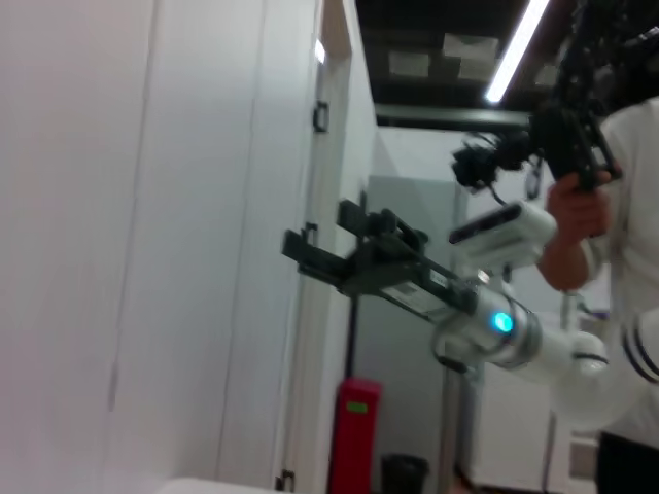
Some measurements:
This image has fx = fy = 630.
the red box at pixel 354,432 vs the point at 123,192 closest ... The point at 123,192.
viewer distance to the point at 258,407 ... 3.6 feet.
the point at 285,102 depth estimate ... 3.5 feet.
